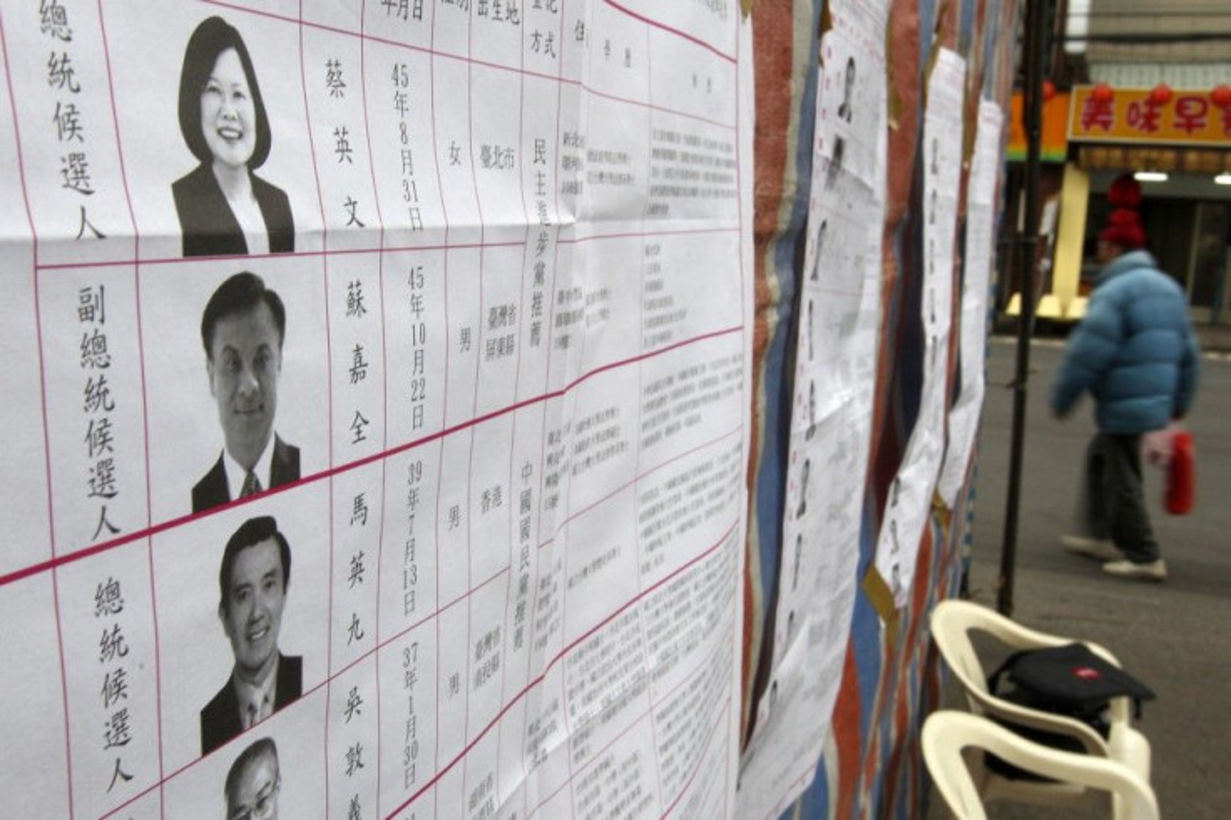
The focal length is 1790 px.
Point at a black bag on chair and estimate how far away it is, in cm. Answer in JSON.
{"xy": [1062, 693], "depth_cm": 460.8}
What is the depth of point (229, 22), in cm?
164.6
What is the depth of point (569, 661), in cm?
206.0
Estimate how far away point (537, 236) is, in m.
1.905
